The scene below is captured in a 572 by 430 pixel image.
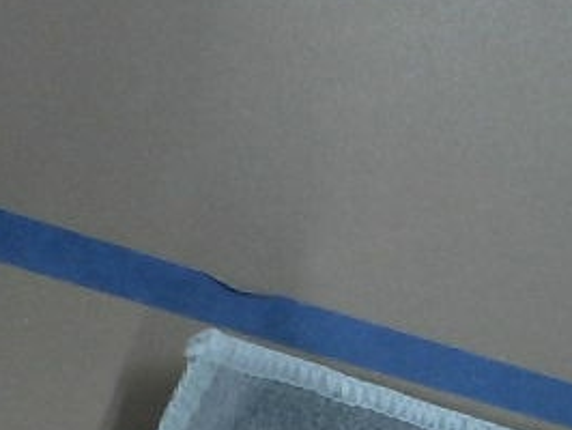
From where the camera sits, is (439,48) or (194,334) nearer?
(194,334)

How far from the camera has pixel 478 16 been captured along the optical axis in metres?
0.23

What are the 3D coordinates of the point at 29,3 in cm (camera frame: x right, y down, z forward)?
(-5.2, -4.3, 20.2)

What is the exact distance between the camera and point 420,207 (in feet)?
0.74

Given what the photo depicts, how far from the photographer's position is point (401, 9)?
0.23 metres

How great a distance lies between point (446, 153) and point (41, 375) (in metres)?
0.10

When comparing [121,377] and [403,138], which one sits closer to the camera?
[121,377]

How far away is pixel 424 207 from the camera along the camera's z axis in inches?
8.85

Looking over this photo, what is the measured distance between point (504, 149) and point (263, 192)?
59 mm

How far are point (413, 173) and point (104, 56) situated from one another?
7.2 centimetres

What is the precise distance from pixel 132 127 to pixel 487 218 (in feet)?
0.27

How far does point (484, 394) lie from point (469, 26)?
0.275 ft

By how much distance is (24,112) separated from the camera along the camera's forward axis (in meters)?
0.20

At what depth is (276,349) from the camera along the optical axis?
0.21 m

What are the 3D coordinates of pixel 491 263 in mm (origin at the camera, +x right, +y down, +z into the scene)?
(47, 11, 229)

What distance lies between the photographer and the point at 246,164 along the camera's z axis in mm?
213

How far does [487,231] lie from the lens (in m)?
0.23

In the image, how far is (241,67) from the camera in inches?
8.44

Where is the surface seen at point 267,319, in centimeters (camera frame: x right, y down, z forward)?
(-0.4, 2.2, 21.3)

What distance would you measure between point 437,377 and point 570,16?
91 mm

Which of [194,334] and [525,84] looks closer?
[194,334]
